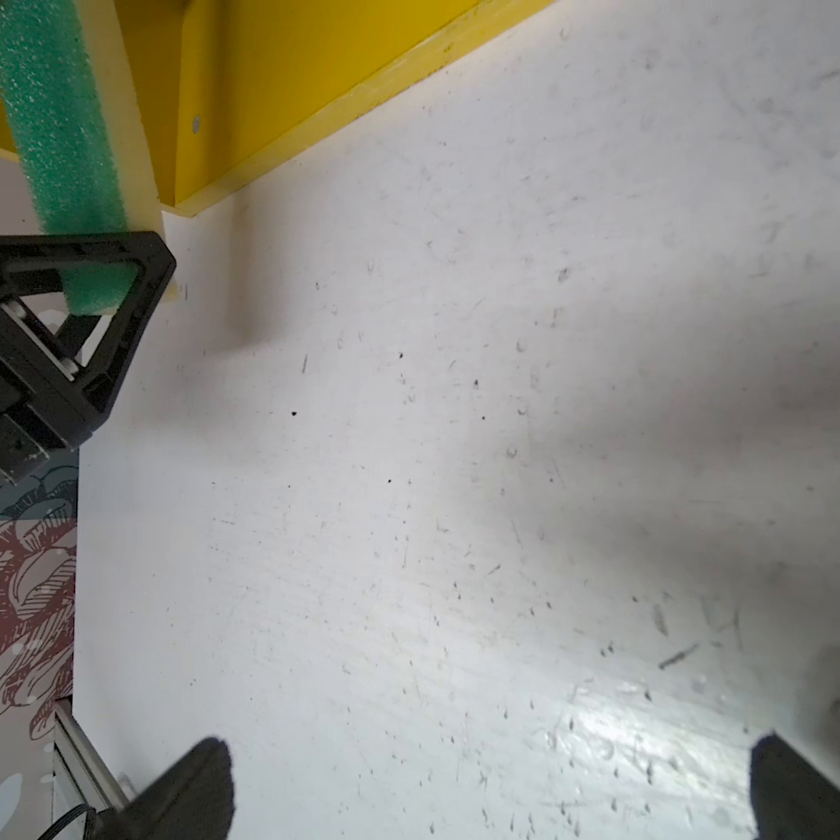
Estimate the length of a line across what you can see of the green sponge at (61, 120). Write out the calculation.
Actual size ≈ 4.8 cm
Edge pixels: (12, 133), (136, 102)
Size in pixels = √((136 - 12)² + (133 - 102)²) = 128 px
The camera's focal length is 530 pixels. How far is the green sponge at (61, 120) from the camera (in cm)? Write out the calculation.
Depth = focal length × actual size / size in pixels = 530 × 4.8 / 128 = 19.9 cm
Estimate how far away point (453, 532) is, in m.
0.172
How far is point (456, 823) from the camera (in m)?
0.170
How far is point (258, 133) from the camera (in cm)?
24.5
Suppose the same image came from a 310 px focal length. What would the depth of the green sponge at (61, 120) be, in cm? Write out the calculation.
Depth = focal length × actual size / size in pixels = 310 × 4.8 / 128 = 11.6 cm
